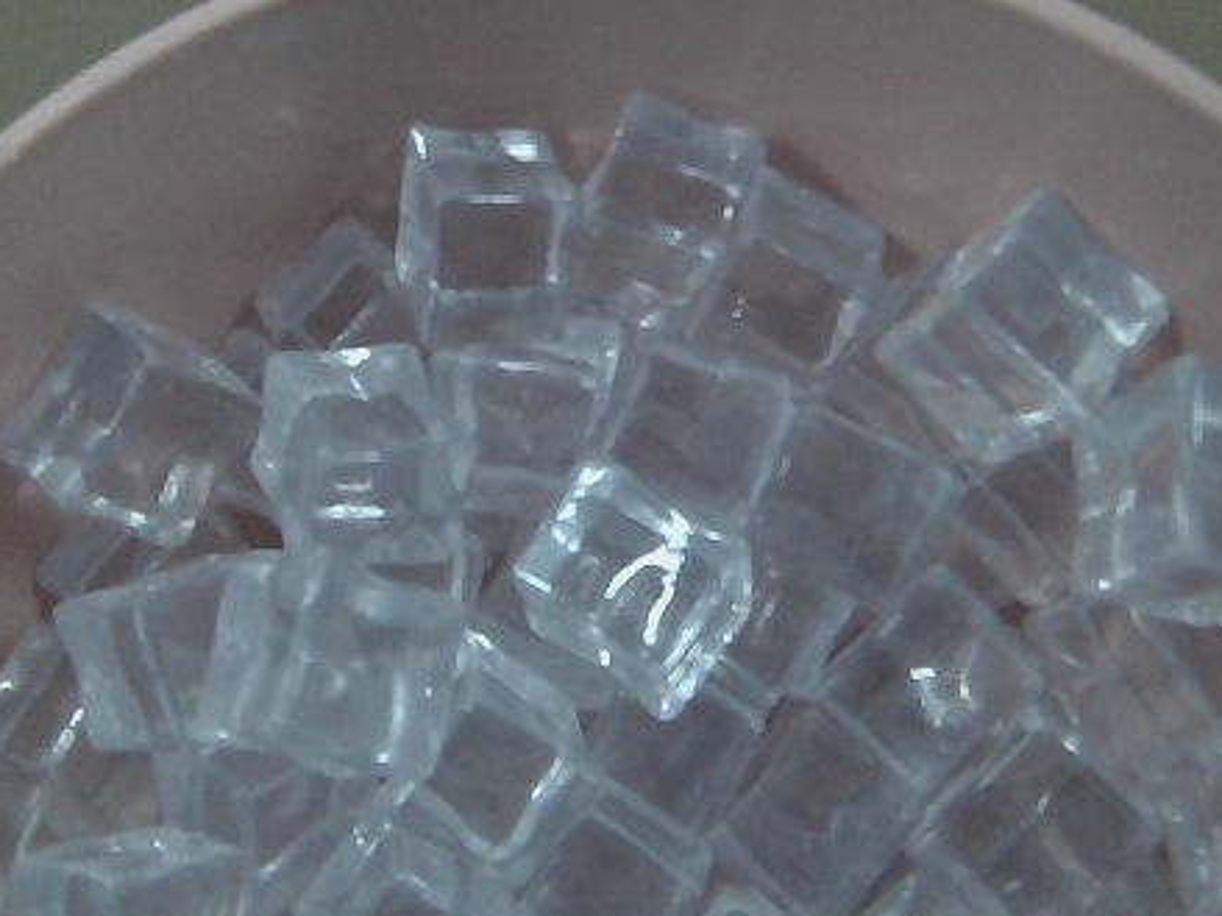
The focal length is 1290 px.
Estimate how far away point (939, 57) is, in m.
0.147
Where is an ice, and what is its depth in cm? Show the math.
Position in the image: (129, 427)
Edges: (76, 510), (188, 340)
Size in the image = sqrt((188 - 76)^2 + (510 - 340)^2) = 204 px
True size ≈ 2.6 cm
Distance = focal length * true size / size in the image = 1290 * 2.6 / 204 = 16.4 cm
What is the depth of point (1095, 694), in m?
0.158
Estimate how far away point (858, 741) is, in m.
0.167
